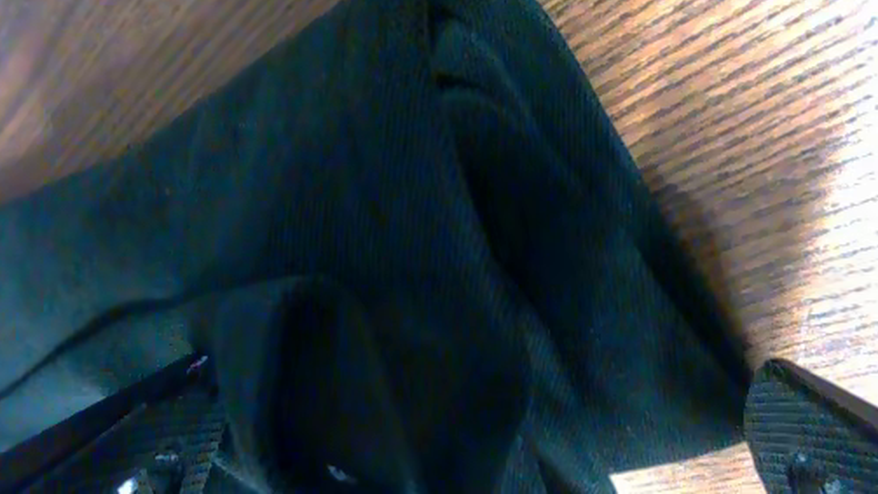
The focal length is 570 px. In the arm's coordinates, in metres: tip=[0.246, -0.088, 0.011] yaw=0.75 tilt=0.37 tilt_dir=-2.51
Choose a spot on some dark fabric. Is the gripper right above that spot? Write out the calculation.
Dark fabric: pixel (477, 344)
Where the gripper would land: (510, 339)
Offset right in the picture ≈ -0.006 m
Offset up in the picture ≈ -0.002 m
Picture right, in the arm's axes = (cos(yaw), sin(yaw)) = (cos(0.75), sin(0.75)) = (0.732, 0.682)
Picture up, in the arm's axes = (-sin(yaw), cos(yaw)) = (-0.682, 0.732)
Move = offset right · picture right + offset up · picture up = -0.006 · (0.732, 0.682) + (-0.002) · (-0.682, 0.732) = (-0.003, -0.006) m
New position = tip + move = (0.246, -0.088) + (-0.003, -0.006) = (0.243, -0.094) m
Length of the move = √((-0.003)² + (-0.006)²) = 0.007 m
Lined up (within 0.02 m)? 0.007 < 0.02, so yes
